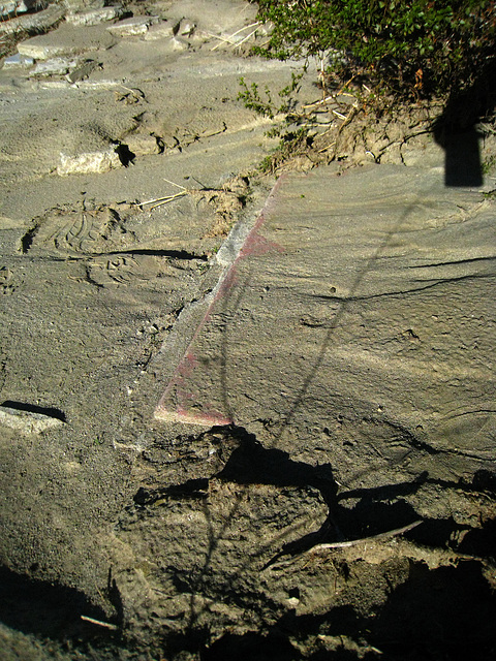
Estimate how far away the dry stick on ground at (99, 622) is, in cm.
168.0
